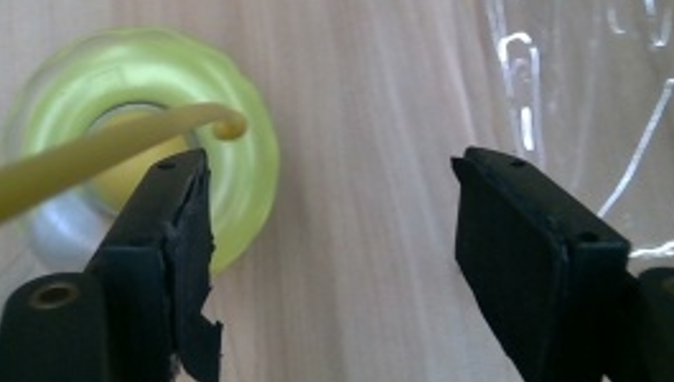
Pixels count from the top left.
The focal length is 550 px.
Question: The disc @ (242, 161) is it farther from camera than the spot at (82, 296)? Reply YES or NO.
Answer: YES

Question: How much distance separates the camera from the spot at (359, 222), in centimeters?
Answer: It's about 23.5 centimeters away.

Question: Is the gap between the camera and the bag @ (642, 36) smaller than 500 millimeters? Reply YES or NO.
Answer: YES

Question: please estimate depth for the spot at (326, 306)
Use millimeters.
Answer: Its depth is about 229 millimeters.

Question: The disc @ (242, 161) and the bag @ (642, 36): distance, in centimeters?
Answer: It's about 21.6 centimeters.

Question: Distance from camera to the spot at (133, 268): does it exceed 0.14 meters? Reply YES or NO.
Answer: NO

